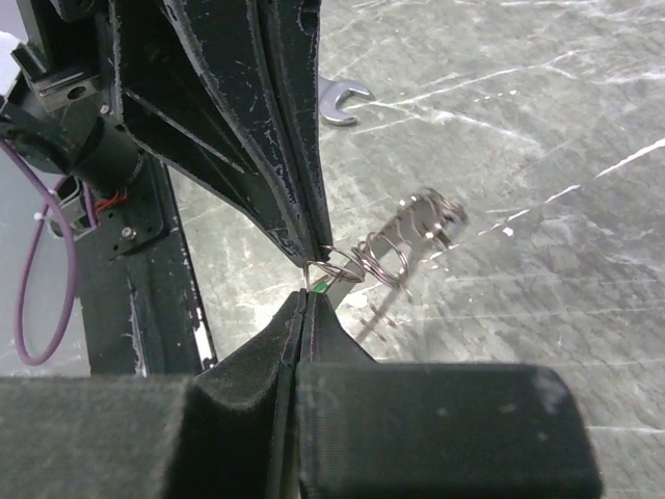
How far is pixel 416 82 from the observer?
416mm

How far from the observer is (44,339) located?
0.436m

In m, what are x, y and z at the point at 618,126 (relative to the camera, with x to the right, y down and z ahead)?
(0.220, -0.095, 0.345)

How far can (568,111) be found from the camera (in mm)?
362

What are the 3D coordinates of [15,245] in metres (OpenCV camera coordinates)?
(-0.356, -0.004, 0.497)

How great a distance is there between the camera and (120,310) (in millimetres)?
417

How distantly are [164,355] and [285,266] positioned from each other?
131 millimetres

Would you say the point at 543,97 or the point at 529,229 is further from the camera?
the point at 543,97

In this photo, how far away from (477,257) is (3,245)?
510 mm

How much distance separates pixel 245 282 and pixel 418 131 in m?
0.201

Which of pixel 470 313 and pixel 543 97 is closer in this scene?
pixel 470 313

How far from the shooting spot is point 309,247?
152mm

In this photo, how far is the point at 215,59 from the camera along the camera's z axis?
0.339 feet

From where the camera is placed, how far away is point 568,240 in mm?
327

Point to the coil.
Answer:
(390,251)

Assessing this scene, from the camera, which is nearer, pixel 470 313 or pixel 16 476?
pixel 16 476

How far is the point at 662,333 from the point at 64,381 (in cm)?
34.8

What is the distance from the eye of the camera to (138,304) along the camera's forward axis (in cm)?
41.5
